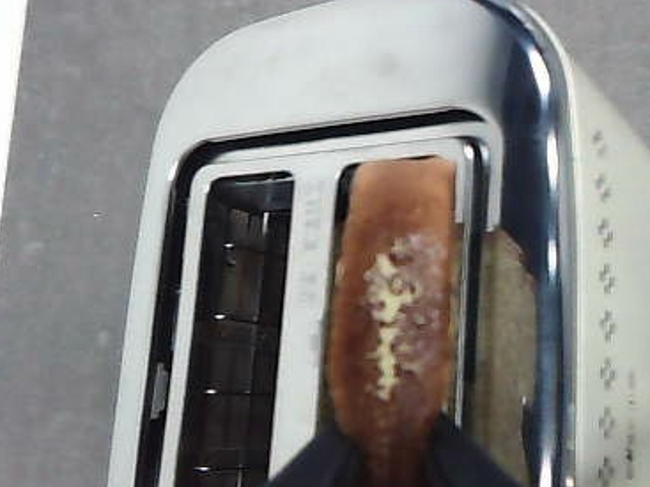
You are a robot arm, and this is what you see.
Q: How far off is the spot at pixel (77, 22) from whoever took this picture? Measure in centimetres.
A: 64.5 cm
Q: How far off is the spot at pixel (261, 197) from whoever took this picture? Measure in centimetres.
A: 27.4 cm
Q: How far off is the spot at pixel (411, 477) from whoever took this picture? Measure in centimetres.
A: 10.9 cm
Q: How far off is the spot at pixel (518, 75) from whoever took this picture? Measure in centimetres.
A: 21.6 cm
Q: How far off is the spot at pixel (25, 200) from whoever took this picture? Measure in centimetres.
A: 64.2 cm
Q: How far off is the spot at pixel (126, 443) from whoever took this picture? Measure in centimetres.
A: 27.7 cm
